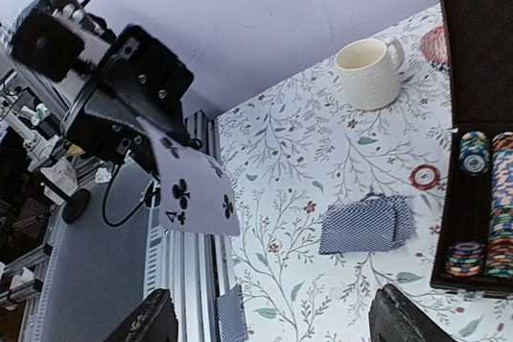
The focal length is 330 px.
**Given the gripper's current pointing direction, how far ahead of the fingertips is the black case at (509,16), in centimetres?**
The along-axis distance from the fingertips to the black case at (509,16) works out to 28.2 centimetres.

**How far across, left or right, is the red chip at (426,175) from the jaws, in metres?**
In the left-right direction, the red chip at (426,175) is displaced from the claw by 0.207 metres right.

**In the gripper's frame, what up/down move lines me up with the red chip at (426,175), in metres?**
In the gripper's frame, the vertical correction needed to align with the red chip at (426,175) is 0.127 metres down.

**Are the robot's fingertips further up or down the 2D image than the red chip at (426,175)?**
In the 2D image, the robot's fingertips appear further down.

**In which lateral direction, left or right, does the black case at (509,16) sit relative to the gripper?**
The side of the gripper that the black case at (509,16) is on is the right.

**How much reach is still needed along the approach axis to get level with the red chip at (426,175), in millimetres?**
The forward offset of the red chip at (426,175) from the gripper's fingertips along the tool axis is 274 millimetres.

